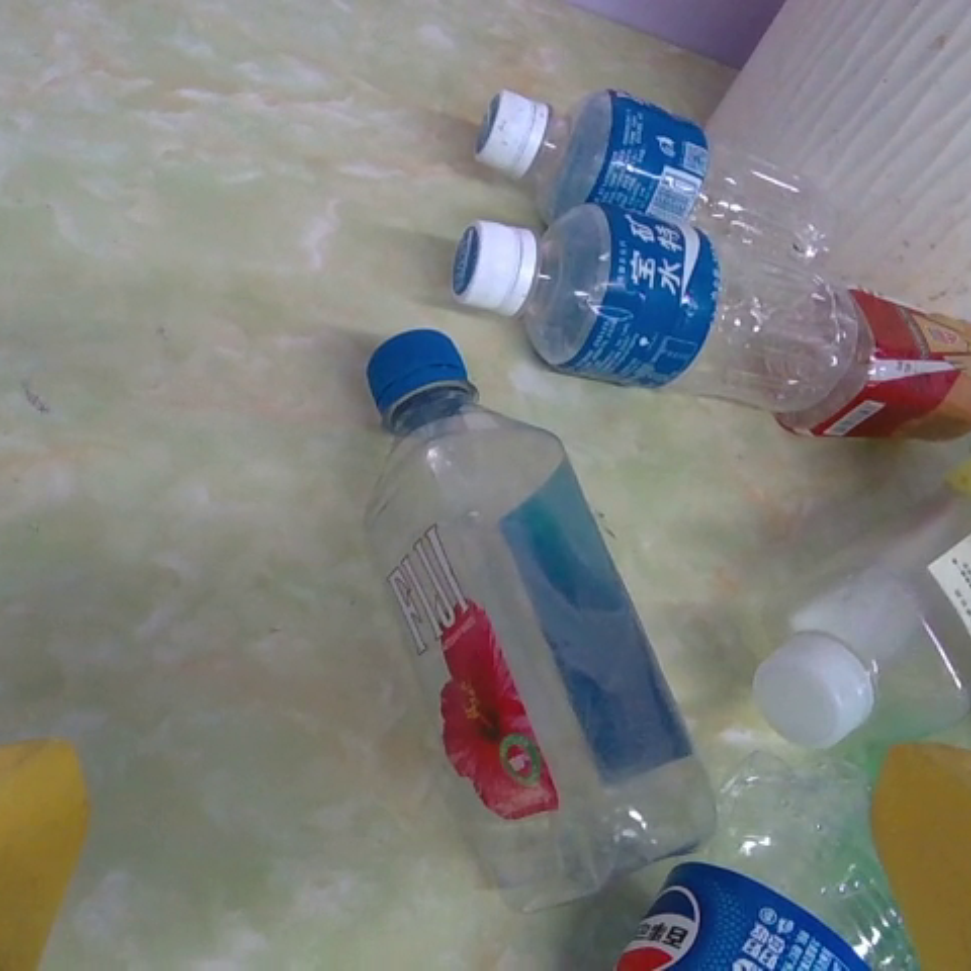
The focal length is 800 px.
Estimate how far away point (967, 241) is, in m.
0.35
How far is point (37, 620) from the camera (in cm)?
20.0
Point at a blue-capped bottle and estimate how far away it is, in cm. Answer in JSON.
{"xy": [573, 777], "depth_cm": 17.7}
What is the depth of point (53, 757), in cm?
8.8
